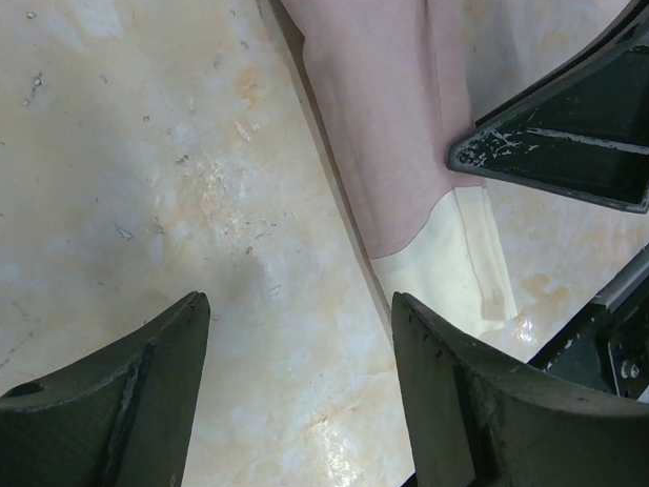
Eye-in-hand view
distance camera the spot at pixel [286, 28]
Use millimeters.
It's 180 millimeters away.

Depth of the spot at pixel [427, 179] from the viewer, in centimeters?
Roughly 21 centimeters.

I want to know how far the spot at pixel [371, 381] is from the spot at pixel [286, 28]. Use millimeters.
Looks like 161 millimeters.

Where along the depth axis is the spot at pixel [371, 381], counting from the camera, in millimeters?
Looks like 219 millimeters.

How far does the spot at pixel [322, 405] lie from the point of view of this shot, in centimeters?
Looks like 20 centimeters.

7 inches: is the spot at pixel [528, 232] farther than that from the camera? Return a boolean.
True

